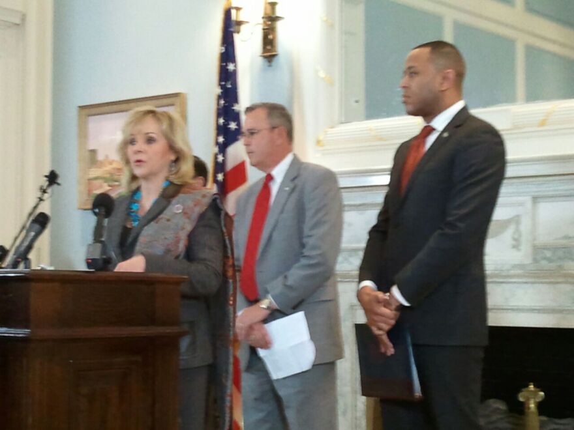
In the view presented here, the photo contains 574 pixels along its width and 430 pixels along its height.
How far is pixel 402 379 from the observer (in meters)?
2.28

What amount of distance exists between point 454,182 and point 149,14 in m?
3.33

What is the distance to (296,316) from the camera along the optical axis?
2793 millimetres

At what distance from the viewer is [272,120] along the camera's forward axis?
310 centimetres

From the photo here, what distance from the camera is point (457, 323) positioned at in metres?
2.23

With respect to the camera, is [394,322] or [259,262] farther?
[259,262]

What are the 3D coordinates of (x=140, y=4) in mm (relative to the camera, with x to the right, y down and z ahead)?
(-916, -1320, 5184)

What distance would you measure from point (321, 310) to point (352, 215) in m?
1.34

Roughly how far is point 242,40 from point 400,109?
1.02m

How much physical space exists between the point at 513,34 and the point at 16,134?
10.6 feet

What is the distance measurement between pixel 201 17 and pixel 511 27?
71.2 inches

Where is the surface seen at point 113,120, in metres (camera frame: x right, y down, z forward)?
(-1.09, -0.59, 5.20)

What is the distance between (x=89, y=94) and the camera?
5.35 metres

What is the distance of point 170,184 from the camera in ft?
9.22

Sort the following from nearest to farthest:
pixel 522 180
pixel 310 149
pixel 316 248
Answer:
pixel 316 248 < pixel 522 180 < pixel 310 149

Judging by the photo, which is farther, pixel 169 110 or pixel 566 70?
pixel 169 110

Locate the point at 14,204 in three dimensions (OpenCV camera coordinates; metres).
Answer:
(-1.78, -0.07, 5.43)

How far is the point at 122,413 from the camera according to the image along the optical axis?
2.02 m

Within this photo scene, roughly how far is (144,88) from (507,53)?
2.22 metres

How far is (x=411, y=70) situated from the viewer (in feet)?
8.20

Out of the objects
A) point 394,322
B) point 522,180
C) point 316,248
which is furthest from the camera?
point 522,180

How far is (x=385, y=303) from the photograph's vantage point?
2.32 metres

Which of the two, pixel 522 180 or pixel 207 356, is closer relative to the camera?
pixel 207 356
